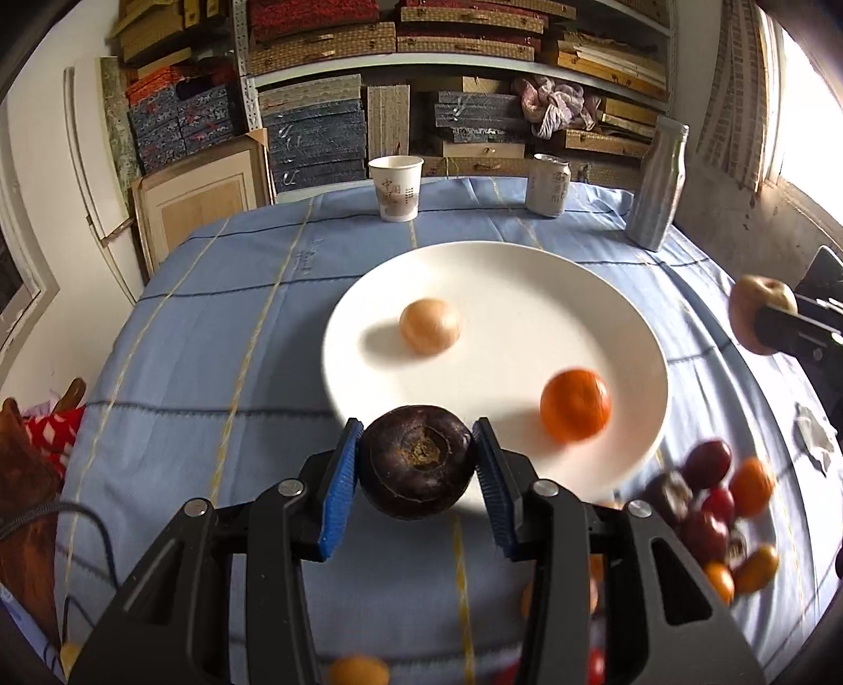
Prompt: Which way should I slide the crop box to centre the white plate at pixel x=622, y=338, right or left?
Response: Right.

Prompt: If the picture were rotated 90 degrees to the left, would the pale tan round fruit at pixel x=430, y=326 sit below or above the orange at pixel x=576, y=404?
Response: Below.

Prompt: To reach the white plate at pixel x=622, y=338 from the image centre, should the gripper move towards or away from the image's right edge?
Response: Towards.

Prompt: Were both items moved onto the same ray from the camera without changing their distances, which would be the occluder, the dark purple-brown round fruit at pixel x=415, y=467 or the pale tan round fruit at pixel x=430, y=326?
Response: The dark purple-brown round fruit.

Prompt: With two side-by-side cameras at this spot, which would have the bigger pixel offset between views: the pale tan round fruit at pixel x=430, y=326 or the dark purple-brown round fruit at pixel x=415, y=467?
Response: The dark purple-brown round fruit.

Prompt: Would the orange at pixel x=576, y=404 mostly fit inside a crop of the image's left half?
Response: No.

